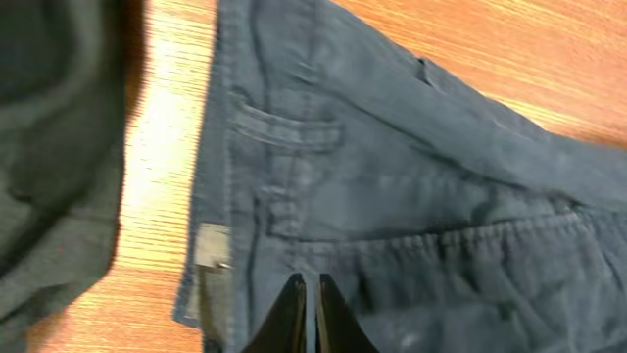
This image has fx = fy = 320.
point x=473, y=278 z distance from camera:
215 mm.
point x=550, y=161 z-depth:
219 mm.
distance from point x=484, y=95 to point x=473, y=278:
125 mm.
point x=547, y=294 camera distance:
225 mm.
